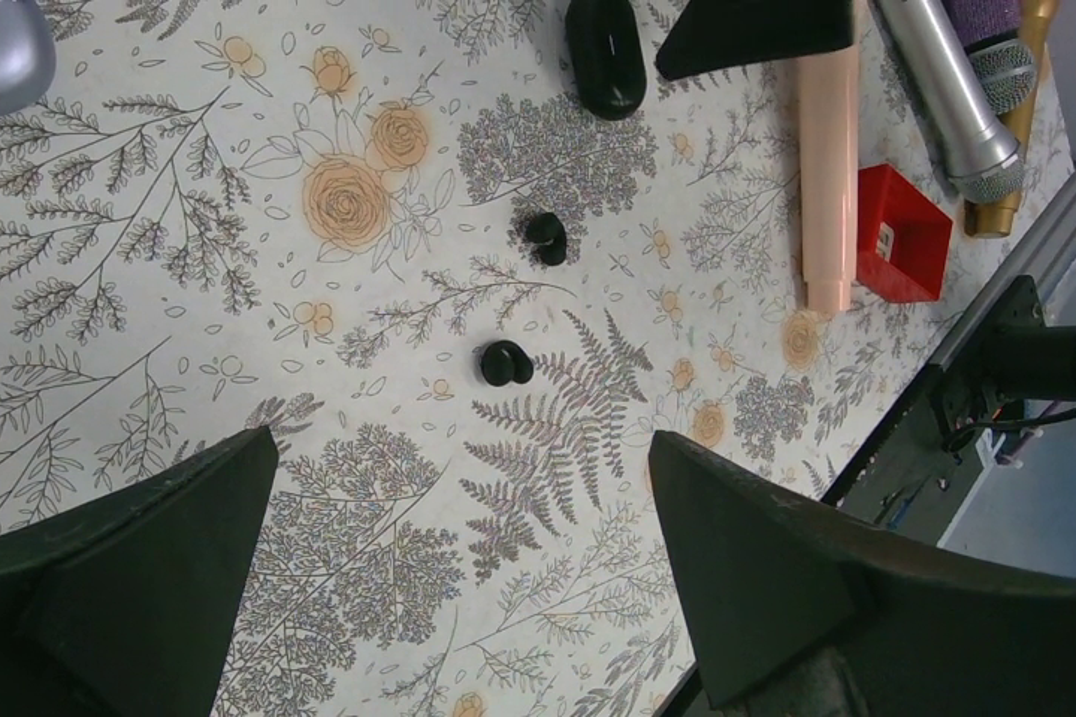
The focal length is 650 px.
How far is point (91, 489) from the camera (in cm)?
23.2
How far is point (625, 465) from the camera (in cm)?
36.1
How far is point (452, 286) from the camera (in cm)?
30.5
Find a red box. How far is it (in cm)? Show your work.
Location: (901, 223)
Endpoints: (903, 302), (906, 180)
Size in pixels = sqrt((906 - 903)^2 + (302 - 180)^2) = 122 px
True size ≈ 8.9 cm
Depth = focal length * true size / size in pixels = 650 * 8.9 / 122 = 47.4 cm
